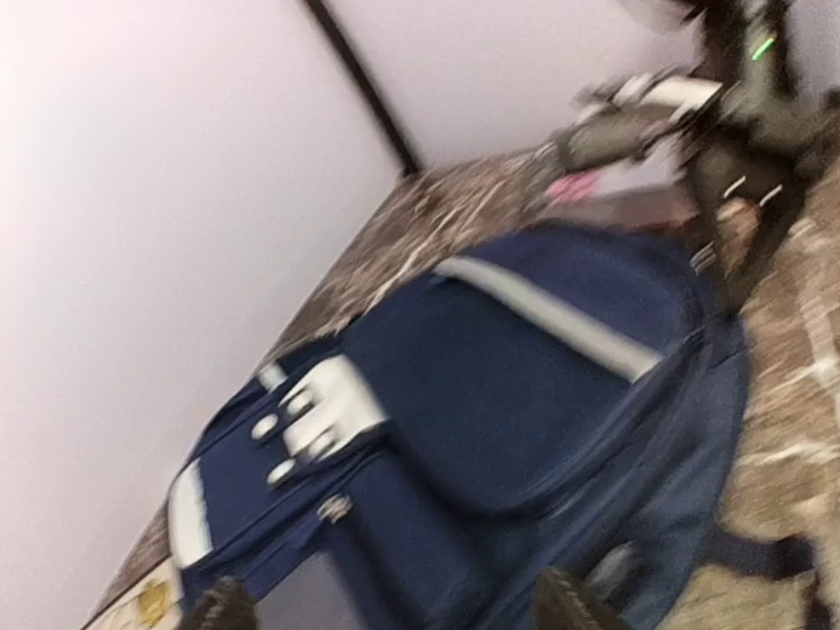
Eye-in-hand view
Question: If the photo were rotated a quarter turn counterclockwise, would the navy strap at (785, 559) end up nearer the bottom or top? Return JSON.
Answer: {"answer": "top"}

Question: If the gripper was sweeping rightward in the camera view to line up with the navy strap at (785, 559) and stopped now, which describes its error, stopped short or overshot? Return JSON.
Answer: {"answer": "stopped short"}

